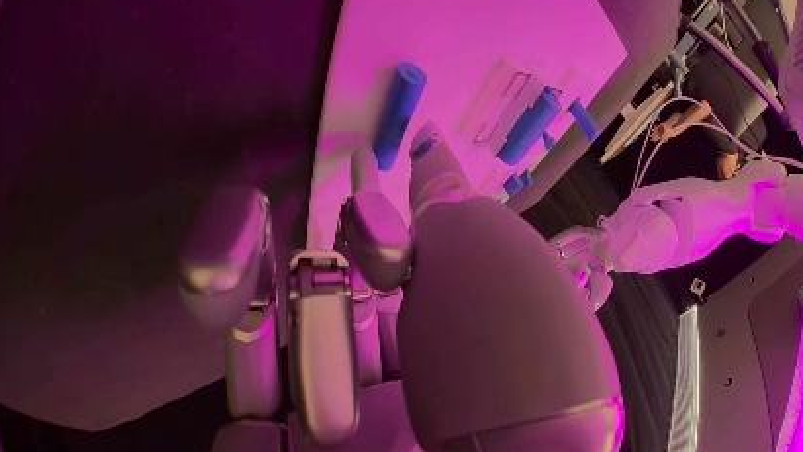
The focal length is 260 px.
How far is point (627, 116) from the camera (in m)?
1.226
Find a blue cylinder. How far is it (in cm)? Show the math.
Pixel: (531, 126)
Edge pixels: (503, 161), (555, 95)
Span in the image = sqrt((555 - 503)**2 + (161 - 95)**2) = 84 px
True span ~ 6.1 cm
Distance = focal length * true span / span in the image = 260 * 6.1 / 84 = 18.9 cm
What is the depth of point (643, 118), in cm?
115.5
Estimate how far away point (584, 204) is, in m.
1.632
